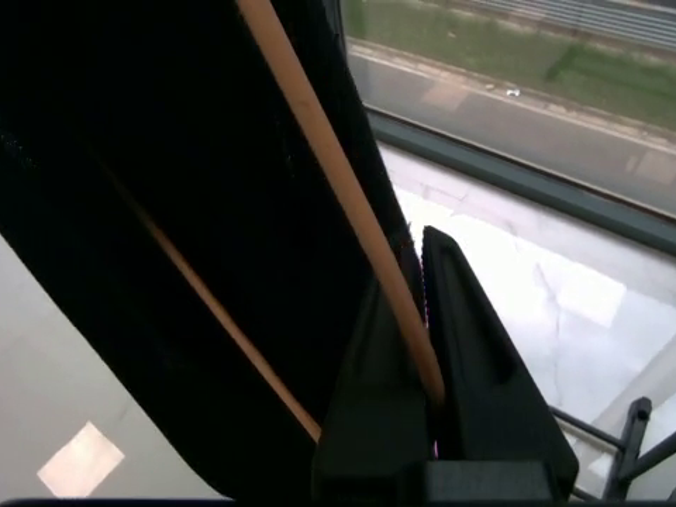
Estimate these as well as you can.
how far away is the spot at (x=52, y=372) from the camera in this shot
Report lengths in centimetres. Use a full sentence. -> In camera coordinates, the spot at (x=52, y=372) has a depth of 132.9 centimetres.
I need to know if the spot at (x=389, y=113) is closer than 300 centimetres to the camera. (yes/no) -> yes
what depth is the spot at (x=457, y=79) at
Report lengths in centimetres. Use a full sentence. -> The spot at (x=457, y=79) appears at a camera distance of 144.4 centimetres.
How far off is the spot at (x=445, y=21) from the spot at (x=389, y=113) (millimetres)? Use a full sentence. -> Going straight from the spot at (x=389, y=113) to the spot at (x=445, y=21) covers 436 millimetres.
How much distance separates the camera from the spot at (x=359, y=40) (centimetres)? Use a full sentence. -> Relative to the camera, the spot at (x=359, y=40) sits at a depth of 158.0 centimetres.
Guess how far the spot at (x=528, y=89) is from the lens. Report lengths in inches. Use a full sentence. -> Measured from the camera, the spot at (x=528, y=89) is 51.7 inches away.
